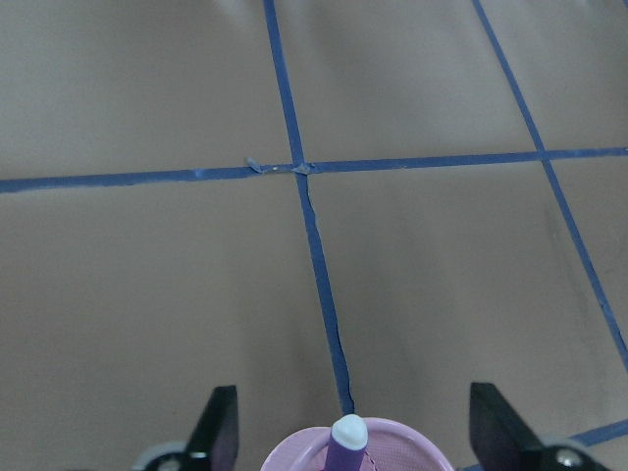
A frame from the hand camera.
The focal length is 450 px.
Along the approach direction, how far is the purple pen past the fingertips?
26 mm

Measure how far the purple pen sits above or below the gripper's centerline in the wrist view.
down by 28 mm

